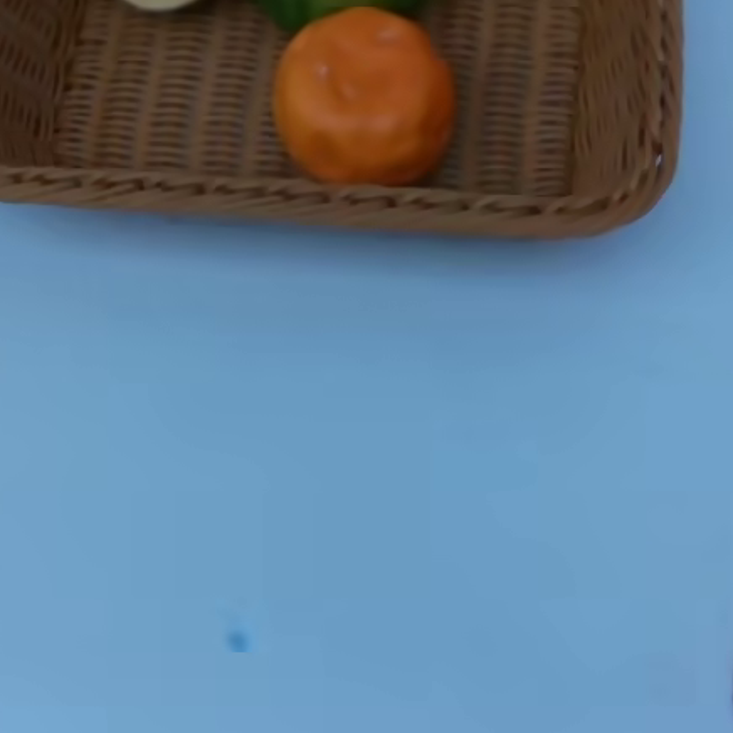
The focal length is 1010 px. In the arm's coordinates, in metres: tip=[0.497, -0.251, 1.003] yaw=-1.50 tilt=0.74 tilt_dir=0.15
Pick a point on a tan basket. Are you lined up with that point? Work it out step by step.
Tan basket: at (71, 96)
Where the gripper would land if lowered vertically: (391, 695)
Gap right in the picture ≈ -0.139 m
Gap up in the picture ≈ 0.265 m
Picture right, in the arm's axes = (cos(yaw), sin(yaw)) = (cos(-1.50), sin(-1.50)) = (0.071, -0.997)
Picture up, in the arm's axes = (-sin(yaw), cos(yaw)) = (0.997, 0.071)
Move = gap right · picture right + gap up · picture up = -0.139 · (0.071, -0.997) + 0.265 · (0.997, 0.071) = (0.254, 0.157) m
Target = tip + move = (0.497, -0.251) + (0.254, 0.157) = (0.751, -0.094) m
Length of the move = √(0.254² + 0.157²) = 0.299 m
Lined up (within 0.02 m)? 0.299 ≥ 0.02, so no
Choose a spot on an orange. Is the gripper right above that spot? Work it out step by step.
Orange: at (362, 79)
Where the gripper would land if lowered vertically: (391, 695)
Gap right in the picture ≈ -0.003 m
Gap up in the picture ≈ 0.228 m
Picture right, in the arm's axes = (cos(yaw), sin(yaw)) = (cos(-1.50), sin(-1.50)) = (0.071, -0.997)
Picture up, in the arm's axes = (-sin(yaw), cos(yaw)) = (0.997, 0.071)
Move = gap right · picture right + gap up · picture up = -0.003 · (0.071, -0.997) + 0.228 · (0.997, 0.071) = (0.227, 0.019) m
Target = tip + move = (0.497, -0.251) + (0.227, 0.019) = (0.724, -0.232) m
Length of the move = √(0.227² + 0.019²) = 0.228 m
Lined up (within 0.02 m)? 0.228 ≥ 0.02, so no
